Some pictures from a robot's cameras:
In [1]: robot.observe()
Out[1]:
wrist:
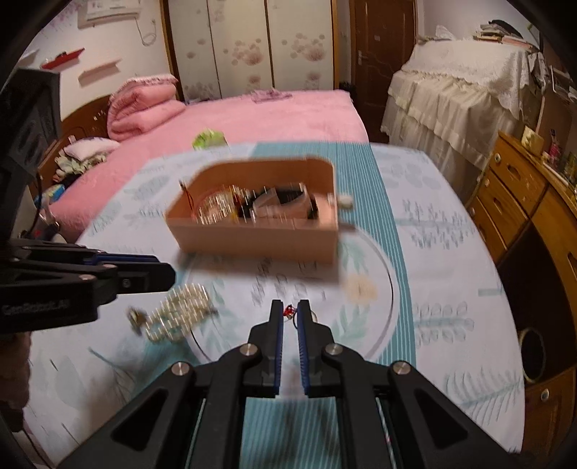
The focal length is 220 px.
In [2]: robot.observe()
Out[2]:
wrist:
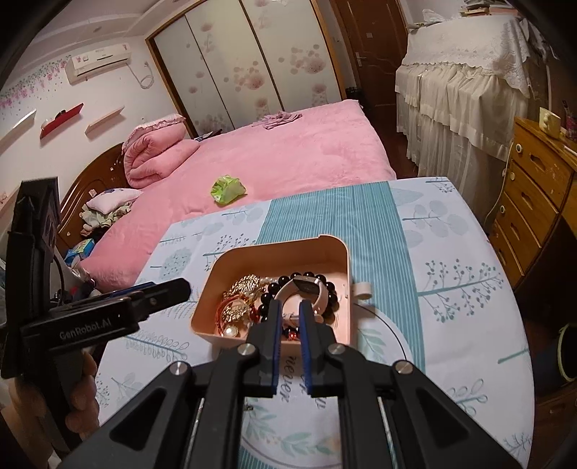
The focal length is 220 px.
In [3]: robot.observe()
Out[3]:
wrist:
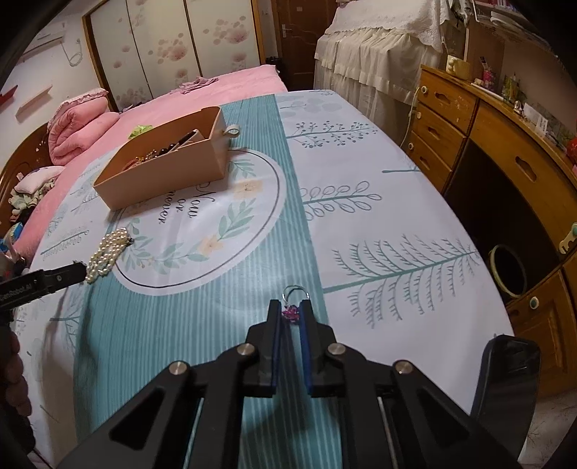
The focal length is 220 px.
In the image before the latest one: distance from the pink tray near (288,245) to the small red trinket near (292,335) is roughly 0.11 m
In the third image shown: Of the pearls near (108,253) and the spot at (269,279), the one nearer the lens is the spot at (269,279).
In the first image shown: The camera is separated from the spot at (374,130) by 2.17 m.
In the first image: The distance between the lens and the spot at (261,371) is 0.07 m.
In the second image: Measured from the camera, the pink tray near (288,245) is 0.27 m away.
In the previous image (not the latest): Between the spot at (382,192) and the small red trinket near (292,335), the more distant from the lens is the spot at (382,192).
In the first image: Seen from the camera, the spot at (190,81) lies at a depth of 2.07 m.
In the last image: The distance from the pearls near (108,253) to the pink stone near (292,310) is 0.20 m.
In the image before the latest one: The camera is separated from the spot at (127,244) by 0.87 m.
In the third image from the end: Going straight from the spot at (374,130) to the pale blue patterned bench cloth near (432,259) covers 2.56 m.
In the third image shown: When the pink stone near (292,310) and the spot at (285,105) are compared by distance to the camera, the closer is the pink stone near (292,310).
